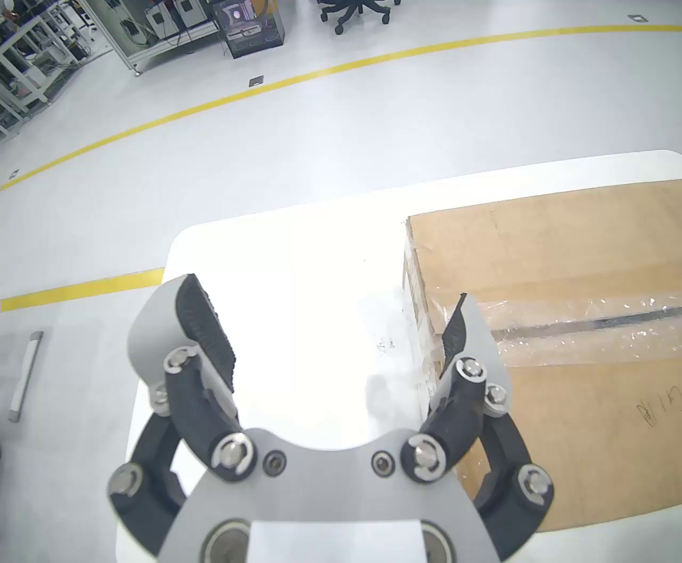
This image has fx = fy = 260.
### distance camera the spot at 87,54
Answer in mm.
3051 mm

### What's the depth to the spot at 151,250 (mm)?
1362 mm

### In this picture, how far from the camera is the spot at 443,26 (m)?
1.680 m

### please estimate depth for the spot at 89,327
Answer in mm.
1229 mm

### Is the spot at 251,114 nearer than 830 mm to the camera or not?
nope

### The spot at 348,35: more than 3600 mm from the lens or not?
nope

